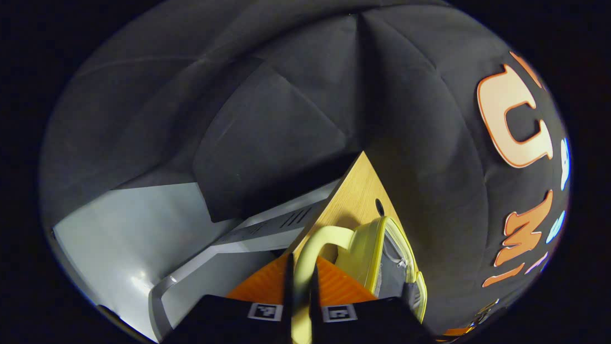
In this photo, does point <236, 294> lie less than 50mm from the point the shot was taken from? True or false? false
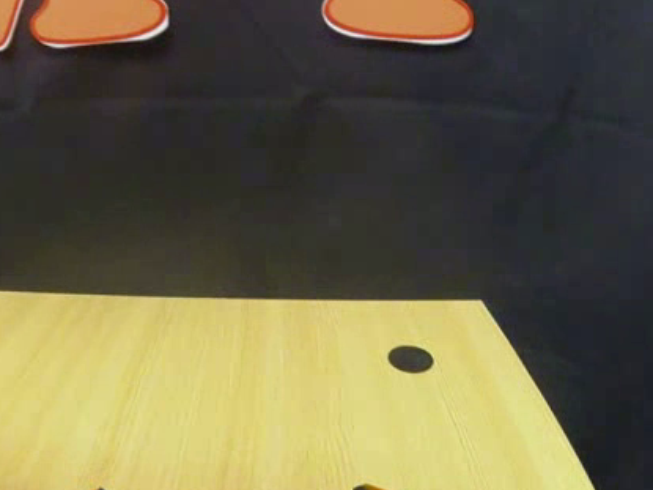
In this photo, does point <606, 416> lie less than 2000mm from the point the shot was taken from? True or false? true
